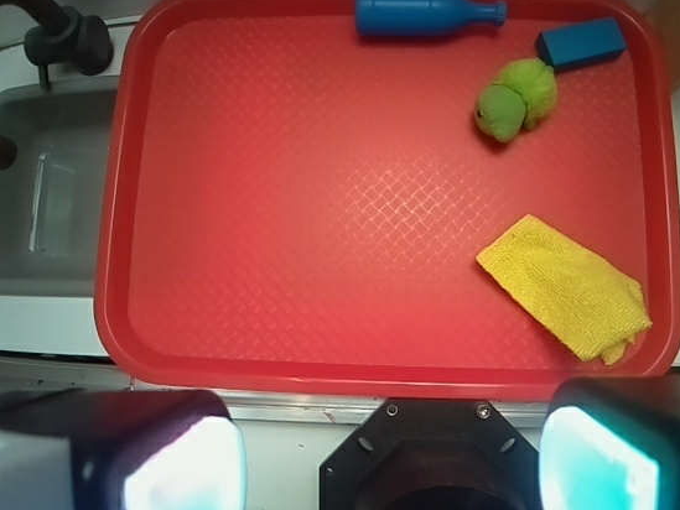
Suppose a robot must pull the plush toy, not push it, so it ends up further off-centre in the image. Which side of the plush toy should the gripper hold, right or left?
Right.
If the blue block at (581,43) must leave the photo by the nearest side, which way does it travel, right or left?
Right.
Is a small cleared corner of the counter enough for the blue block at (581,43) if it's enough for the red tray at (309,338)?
Yes.
